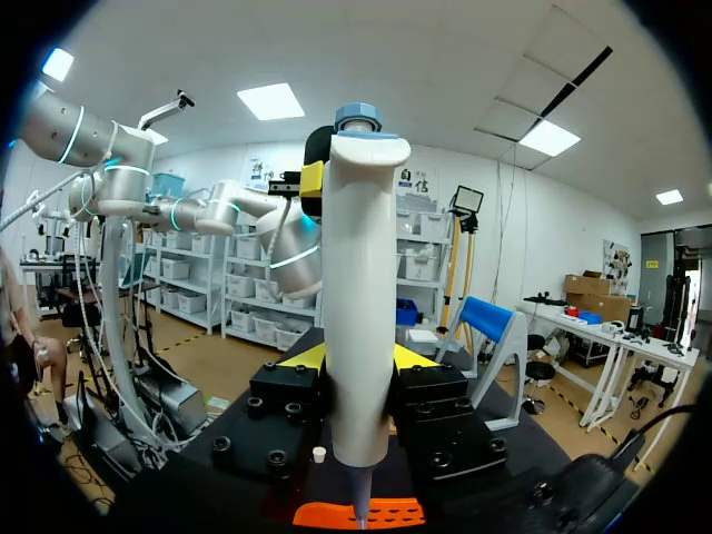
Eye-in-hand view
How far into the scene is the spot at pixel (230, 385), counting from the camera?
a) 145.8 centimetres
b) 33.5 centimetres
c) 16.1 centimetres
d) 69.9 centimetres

a) 145.8 centimetres

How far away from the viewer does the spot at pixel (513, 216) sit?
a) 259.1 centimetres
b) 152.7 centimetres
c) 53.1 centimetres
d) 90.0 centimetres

a) 259.1 centimetres

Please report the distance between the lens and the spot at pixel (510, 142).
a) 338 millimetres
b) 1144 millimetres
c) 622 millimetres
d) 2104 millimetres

d) 2104 millimetres

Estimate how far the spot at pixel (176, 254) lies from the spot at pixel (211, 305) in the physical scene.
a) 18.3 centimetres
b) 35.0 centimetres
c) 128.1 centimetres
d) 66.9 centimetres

c) 128.1 centimetres

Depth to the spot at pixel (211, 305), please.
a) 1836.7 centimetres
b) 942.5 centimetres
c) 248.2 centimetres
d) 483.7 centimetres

c) 248.2 centimetres

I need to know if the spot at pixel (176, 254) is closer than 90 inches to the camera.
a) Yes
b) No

b) No

